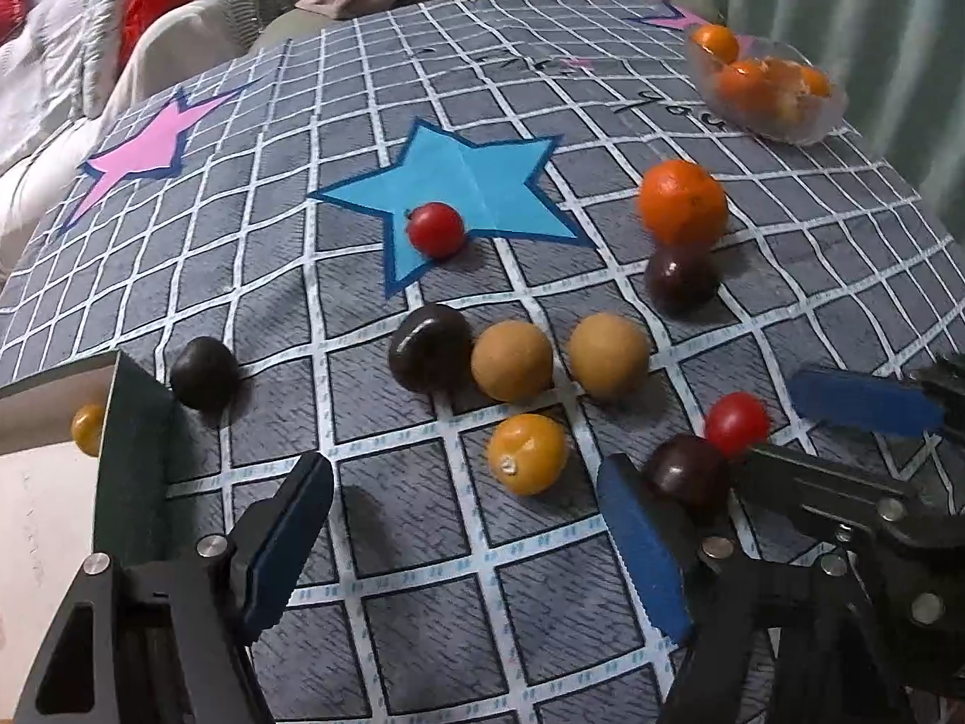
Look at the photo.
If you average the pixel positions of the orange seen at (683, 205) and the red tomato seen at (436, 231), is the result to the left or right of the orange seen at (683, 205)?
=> left
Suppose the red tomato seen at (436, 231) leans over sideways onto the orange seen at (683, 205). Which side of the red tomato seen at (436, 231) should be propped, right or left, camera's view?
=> right
